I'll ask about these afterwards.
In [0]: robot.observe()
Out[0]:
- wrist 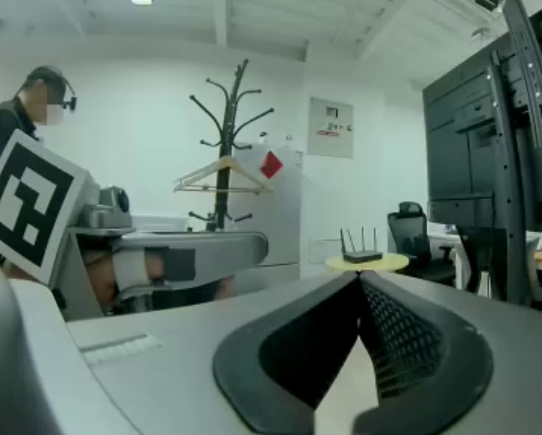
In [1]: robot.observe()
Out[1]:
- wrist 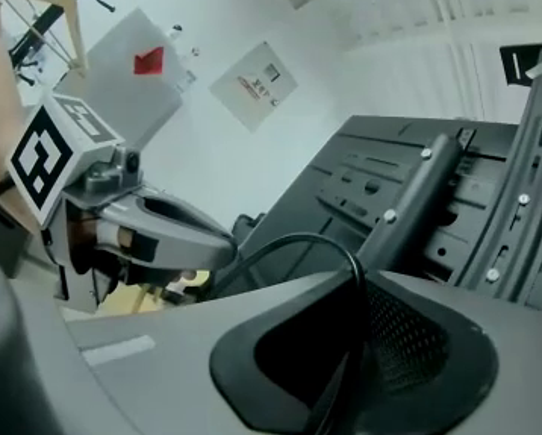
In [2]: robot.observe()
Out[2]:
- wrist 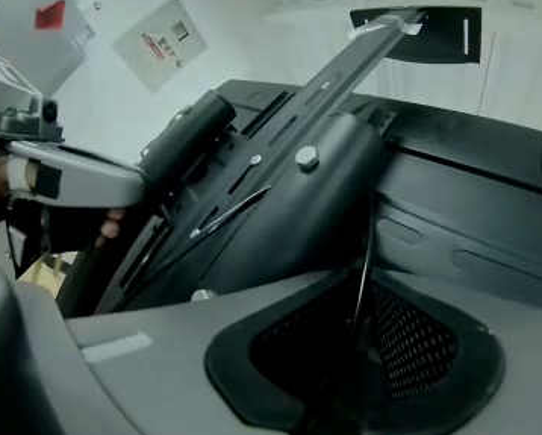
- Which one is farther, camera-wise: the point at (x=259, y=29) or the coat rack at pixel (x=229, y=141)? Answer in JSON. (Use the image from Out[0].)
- {"result": "point at (x=259, y=29)"}
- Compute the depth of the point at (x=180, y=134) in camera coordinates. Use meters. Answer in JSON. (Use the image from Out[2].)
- {"result_m": 0.26}
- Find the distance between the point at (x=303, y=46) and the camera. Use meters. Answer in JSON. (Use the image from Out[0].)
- {"result_m": 2.13}
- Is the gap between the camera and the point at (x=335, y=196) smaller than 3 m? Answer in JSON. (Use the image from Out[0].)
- {"result": true}
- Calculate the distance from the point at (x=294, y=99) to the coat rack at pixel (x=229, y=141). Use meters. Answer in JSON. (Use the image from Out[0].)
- {"result_m": 1.42}
